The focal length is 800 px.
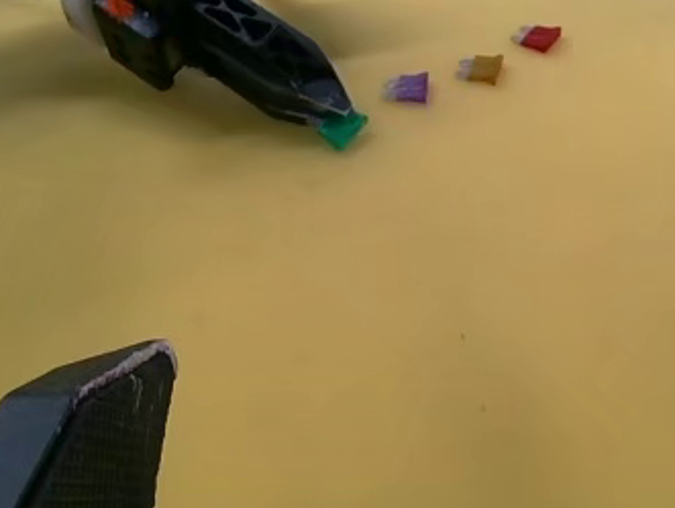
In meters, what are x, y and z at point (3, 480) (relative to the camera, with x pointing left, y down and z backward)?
(0.027, 0.019, -0.065)

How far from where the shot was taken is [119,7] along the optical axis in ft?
1.017

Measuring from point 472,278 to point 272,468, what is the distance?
0.290 ft

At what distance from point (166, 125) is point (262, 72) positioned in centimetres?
4.5

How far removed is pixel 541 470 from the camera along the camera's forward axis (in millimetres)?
200

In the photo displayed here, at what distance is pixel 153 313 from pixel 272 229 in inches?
1.95

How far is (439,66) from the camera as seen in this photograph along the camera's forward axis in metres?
0.350

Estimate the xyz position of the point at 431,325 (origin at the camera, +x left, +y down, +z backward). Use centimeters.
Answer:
(-2.8, 2.1, -23.7)

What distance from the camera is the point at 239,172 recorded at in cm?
30.0

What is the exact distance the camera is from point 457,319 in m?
0.238

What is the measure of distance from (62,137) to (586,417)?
22.8 centimetres

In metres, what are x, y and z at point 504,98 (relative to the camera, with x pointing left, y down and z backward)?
(-0.068, -0.063, -0.328)

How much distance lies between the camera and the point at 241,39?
1.013ft

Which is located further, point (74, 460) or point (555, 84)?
point (555, 84)

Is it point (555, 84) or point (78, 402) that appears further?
point (555, 84)

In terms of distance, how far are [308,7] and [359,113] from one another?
0.106 meters

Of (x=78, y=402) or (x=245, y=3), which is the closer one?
(x=78, y=402)

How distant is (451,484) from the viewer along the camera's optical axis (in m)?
0.198

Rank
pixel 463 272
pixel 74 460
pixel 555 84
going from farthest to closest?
pixel 555 84
pixel 463 272
pixel 74 460

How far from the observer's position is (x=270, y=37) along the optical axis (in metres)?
0.312

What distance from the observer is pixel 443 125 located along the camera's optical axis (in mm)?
315

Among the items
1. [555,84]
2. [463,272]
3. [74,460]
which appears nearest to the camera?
[74,460]

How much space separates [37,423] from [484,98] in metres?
0.282
